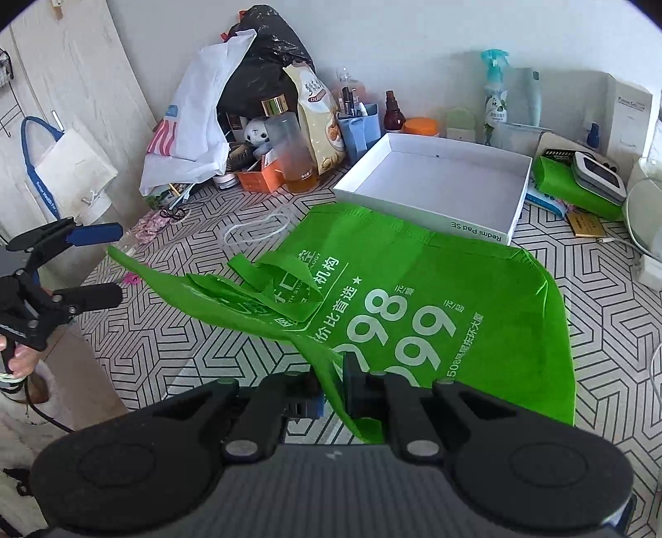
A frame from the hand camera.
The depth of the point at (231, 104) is 502 mm.
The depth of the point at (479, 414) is 71 mm.
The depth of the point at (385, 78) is 503 mm.
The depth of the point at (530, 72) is 335 mm.
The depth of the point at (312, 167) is 532 mm.
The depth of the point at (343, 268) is 379 mm.
